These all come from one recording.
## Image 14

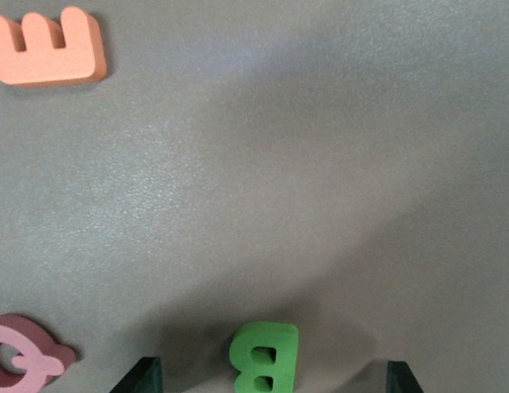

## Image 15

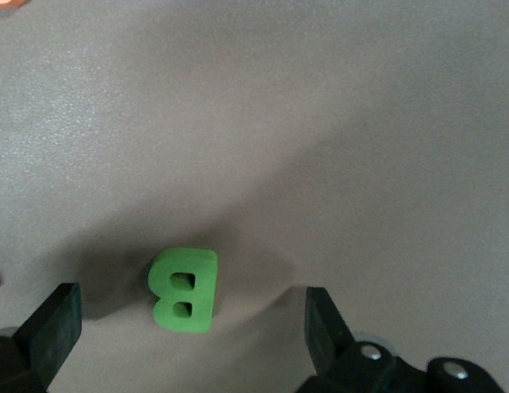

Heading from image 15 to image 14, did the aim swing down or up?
up
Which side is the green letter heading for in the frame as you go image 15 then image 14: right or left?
right
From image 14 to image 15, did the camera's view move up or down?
down
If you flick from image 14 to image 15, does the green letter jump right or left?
left
